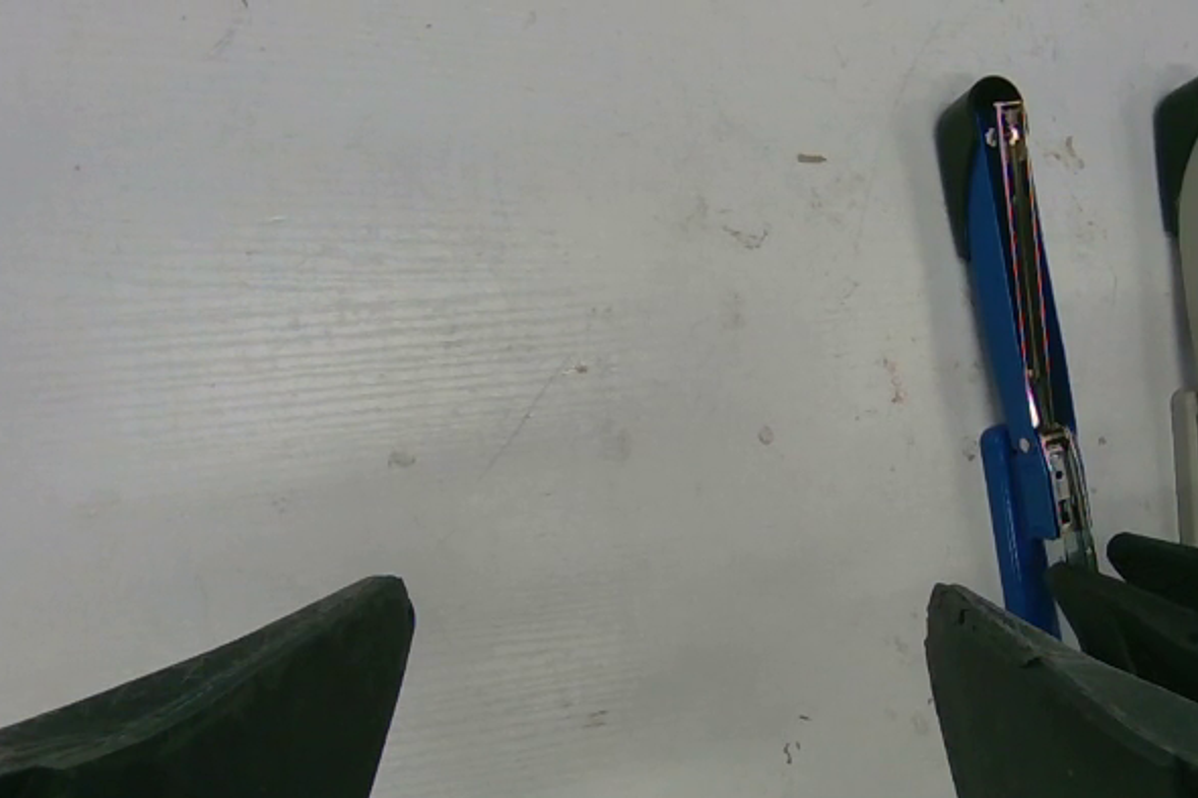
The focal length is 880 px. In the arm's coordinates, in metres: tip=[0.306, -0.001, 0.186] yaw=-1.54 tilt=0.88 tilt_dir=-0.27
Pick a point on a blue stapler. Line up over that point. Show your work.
Blue stapler: pixel (1032, 461)
Spot straight below the gripper: (521, 514)
Error right in the image: about 0.205 m
Error up in the image: about 0.019 m
Image right, in the arm's axes = (cos(yaw), sin(yaw)) = (cos(-1.54), sin(-1.54)) = (0.031, -1.000)
Image up, in the arm's axes = (-sin(yaw), cos(yaw)) = (1.000, 0.031)
Move = error right * image right + error up * image up = 0.205 * (0.031, -1.000) + 0.019 * (1.000, 0.031) = (0.025, -0.204) m
Goal = tip + move = (0.306, -0.001) + (0.025, -0.204) = (0.331, -0.205) m
Distance to move = sqrt(0.025^2 + (-0.204)^2) = 0.206 m
Lined up already (within 0.02 m)? 0.206 >= 0.02, so no
